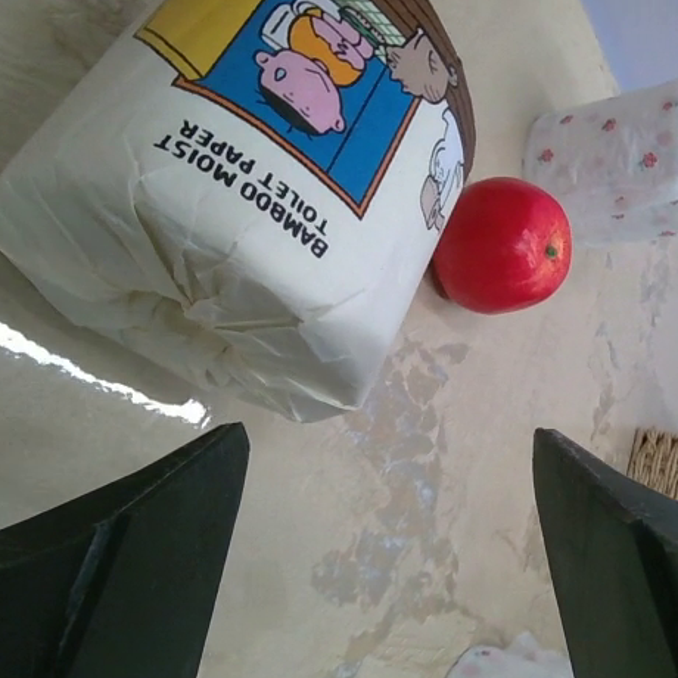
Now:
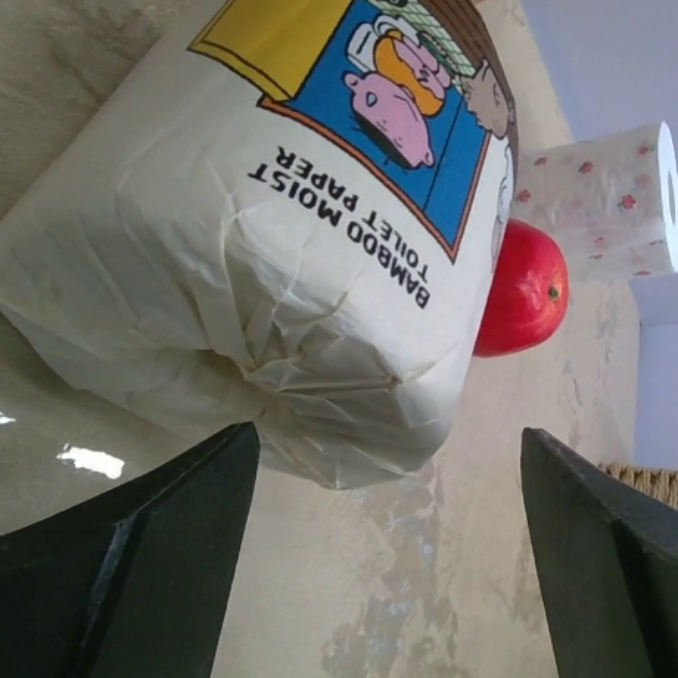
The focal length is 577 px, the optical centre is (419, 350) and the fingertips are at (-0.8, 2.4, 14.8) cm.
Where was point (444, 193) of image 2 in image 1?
[354, 156]
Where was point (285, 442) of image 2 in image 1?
[240, 375]
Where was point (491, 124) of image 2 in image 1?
[422, 90]
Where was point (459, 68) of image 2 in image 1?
[385, 39]
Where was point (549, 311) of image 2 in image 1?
[545, 270]
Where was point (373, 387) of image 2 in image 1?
[282, 325]
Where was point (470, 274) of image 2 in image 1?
[385, 229]
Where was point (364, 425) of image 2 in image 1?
[290, 360]
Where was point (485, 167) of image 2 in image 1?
[411, 130]
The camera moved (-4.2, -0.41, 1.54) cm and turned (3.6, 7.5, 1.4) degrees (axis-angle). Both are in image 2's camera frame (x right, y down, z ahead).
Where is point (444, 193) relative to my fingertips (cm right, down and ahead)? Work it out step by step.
Same point in image 1: (354, 156)
Lens distortion: small
Corrected for the turn = (354, 156) rotated by (-3.6, -7.5, -1.4) degrees = (274, 194)
Parallax in x = 274 - 444 = -170 px
Pixels from centre = 274 - 419 = -145 px
Depth = (focal length * move right - pixels from centre * move ahead) / parallax = (577 * (-4.2) - (-145) * 1.54) / (-170) = (-2423.4 - (-223.3)) / (-170) = -2200.1 / (-170) = 12.9 cm
Right of the camera = (x - centre x) * depth / focal length = (444 - 419) * 12.9 / 577 = 0.6 cm
Down from the camera = (y - centre y) * depth / focal length = (193 - 350) * 12.9 / 577 = -3.5 cm
Offset = (right, down, depth) - fingertips = (0.6, -3.5, 12.9) - (-0.8, 2.4, 14.8) = (1.4, -5.9, -1.9) cm
Between the fingers? no
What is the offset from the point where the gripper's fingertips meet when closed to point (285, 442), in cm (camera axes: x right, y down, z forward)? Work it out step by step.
Same point in image 1: (240, 375)
Lens distortion: small
Corrected for the turn = (240, 375) rotated by (-3.6, -7.5, -1.4) degrees = (153, 419)
Parallax in x = 153 - 285 = -132 px
Pixels from centre = 153 - 419 = -266 px
Depth = (focal length * move right - pixels from centre * move ahead) / parallax = (577 * (-4.2) - (-266) * 1.54) / (-132) = (-2423.4 - (-409.64)) / (-132) = -2013.76 / (-132) = 15.3 cm
Right of the camera = (x - centre x) * depth / focal length = (285 - 419) * 15.3 / 577 = -3.6 cm
Down from the camera = (y - centre y) * depth / focal length = (442 - 350) * 15.3 / 577 = 2.4 cm
Offset = (right, down, depth) - fingertips = (-3.6, 2.4, 15.3) - (-0.8, 2.4, 14.8) = (-2.8, 0.0, 0.5) cm
Between the fingers? maybe
